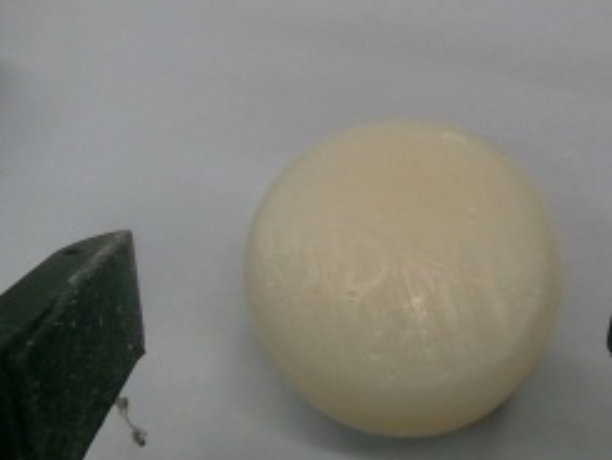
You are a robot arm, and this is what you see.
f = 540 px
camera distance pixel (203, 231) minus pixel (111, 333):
6.6 cm.
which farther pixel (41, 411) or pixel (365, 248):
Pixel (365, 248).
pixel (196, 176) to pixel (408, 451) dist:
9.3 cm.
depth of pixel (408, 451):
12.3 cm.
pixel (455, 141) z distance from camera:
11.0 cm.
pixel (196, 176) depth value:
15.8 cm.
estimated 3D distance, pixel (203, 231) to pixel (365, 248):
6.1 cm.
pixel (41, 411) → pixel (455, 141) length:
8.6 cm.
